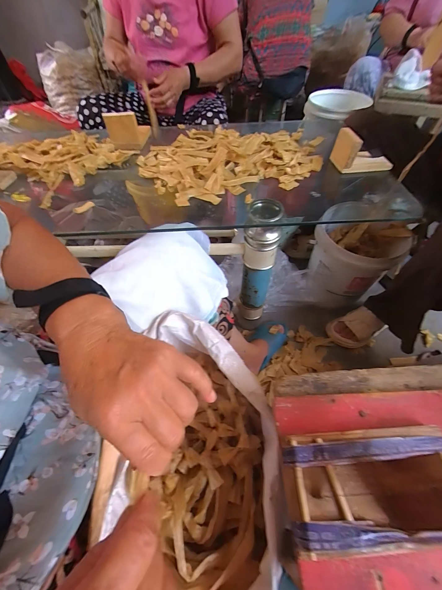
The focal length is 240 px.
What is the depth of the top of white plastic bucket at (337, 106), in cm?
116.0
